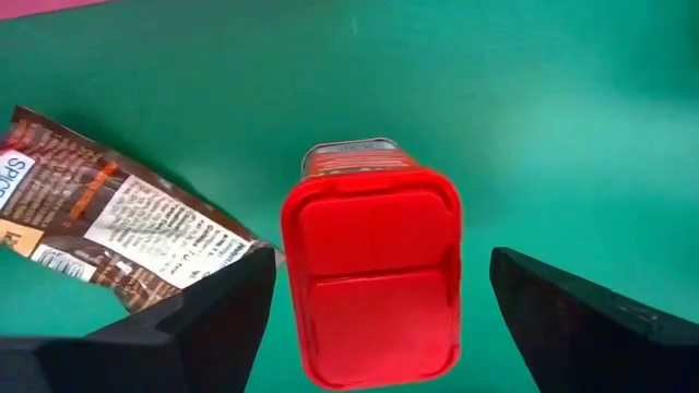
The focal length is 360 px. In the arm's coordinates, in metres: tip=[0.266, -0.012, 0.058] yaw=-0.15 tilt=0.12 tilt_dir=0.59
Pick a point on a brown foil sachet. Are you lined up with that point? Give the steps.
Brown foil sachet: pixel (104, 236)
Spot straight below the gripper: (385, 261)
Error right in the image ≈ -0.118 m
Error up in the image ≈ -0.011 m, after correcting for the viewing angle (in raw pixels, the point is above the landing spot)
Image right, in the arm's axes = (cos(yaw), sin(yaw)) = (cos(-0.15), sin(-0.15)) = (0.989, -0.149)
Image up, in the arm's axes = (-sin(yaw), cos(yaw)) = (0.149, 0.989)
Move = error right * image right + error up * image up = -0.118 * (0.989, -0.149) + (-0.011) * (0.149, 0.989) = (-0.118, 0.007) m
Target = tip + move = (0.266, -0.012) + (-0.118, 0.007) = (0.148, -0.005) m
Length of the move = sqrt((-0.118)^2 + 0.007^2) = 0.118 m
Lined up (within 0.02 m)? 0.118 >= 0.02, so no
